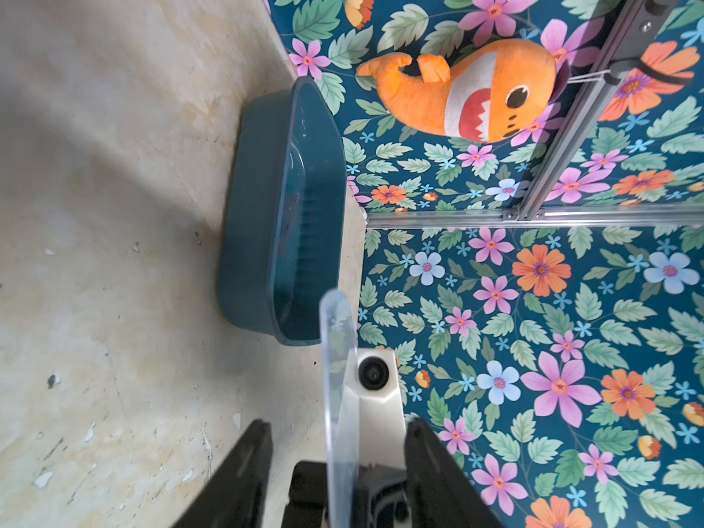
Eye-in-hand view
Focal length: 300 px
quick q: point <673, 504> farther from cam than point <426, 46>? Yes or no?
Yes.
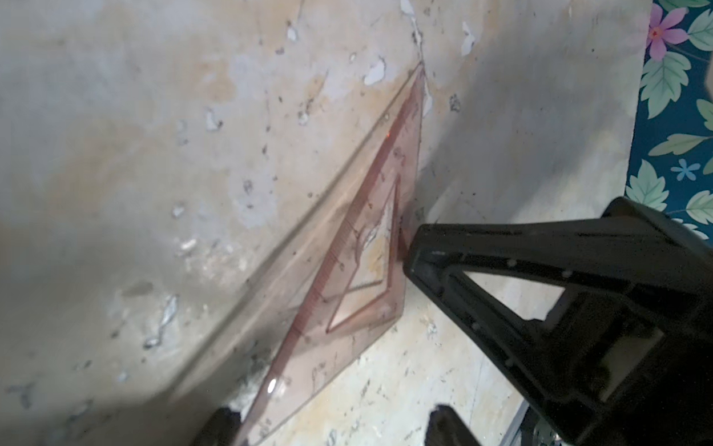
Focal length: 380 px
quick q: point <209, 408> farther from cam than point <39, 370>? Yes or no?
Yes.
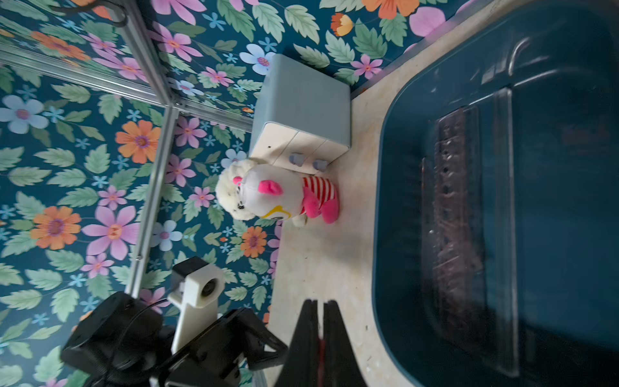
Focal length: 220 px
quick q: point <425, 214> farther from cam than point <161, 128>? Yes or no?
No.
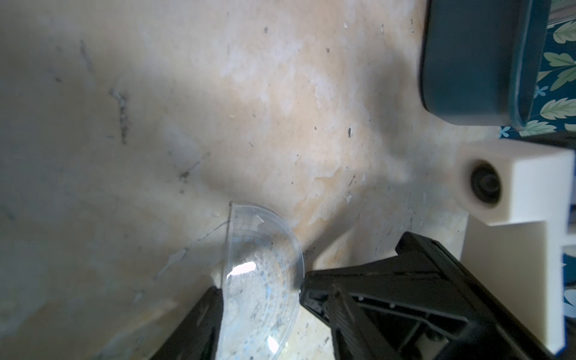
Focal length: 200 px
quick q: point <513, 24> farther from cam than point <102, 122>? Yes or no?
Yes.
